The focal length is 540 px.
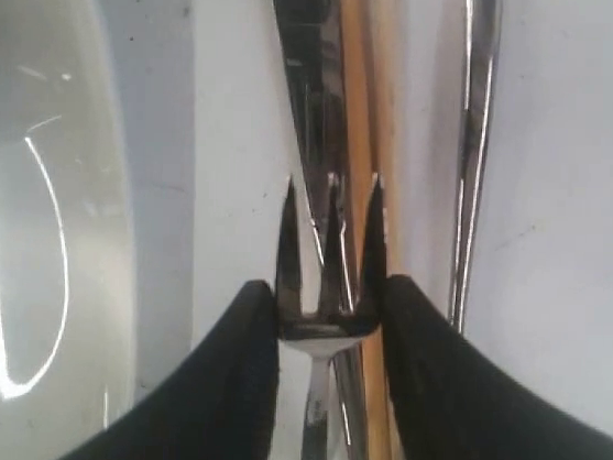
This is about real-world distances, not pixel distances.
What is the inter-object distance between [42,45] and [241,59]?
0.184ft

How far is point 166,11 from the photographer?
15.3 centimetres

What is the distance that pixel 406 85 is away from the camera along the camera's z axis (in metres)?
0.16

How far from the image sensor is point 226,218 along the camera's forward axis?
17.1 cm

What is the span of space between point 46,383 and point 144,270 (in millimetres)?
53

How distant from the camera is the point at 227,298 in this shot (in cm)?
17.9

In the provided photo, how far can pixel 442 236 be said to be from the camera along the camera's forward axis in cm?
17.2

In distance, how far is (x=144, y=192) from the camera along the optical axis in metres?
0.17

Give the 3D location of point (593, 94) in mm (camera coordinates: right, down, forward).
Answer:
(86, -41, 160)

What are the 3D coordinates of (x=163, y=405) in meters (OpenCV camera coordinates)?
(-0.020, 0.025, 0.079)

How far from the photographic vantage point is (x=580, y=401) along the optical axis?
0.630 feet

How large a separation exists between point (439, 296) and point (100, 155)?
0.12 m

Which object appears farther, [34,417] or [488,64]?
[34,417]

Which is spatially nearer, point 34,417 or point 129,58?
point 129,58

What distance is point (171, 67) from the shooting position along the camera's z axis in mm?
158
